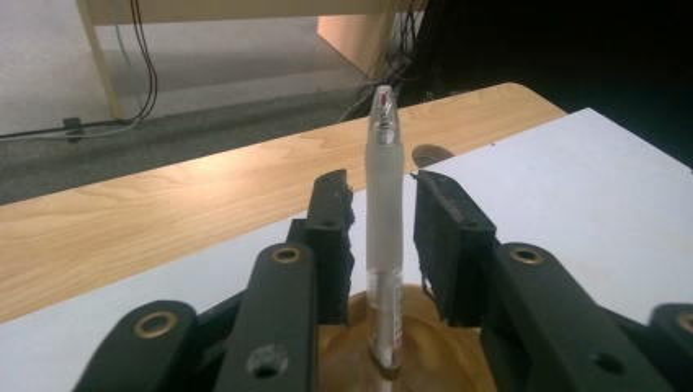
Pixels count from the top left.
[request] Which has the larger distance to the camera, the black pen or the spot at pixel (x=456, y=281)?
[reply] No black pen in this image
[request] please estimate depth for the spot at pixel (x=265, y=165)
[reply] 29.3 cm
[request] Is it the case that the translucent pen is closer to the camera than the spot at pixel (x=79, y=244)? Return a boolean.
[reply] True
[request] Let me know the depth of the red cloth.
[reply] Red cloth not visible
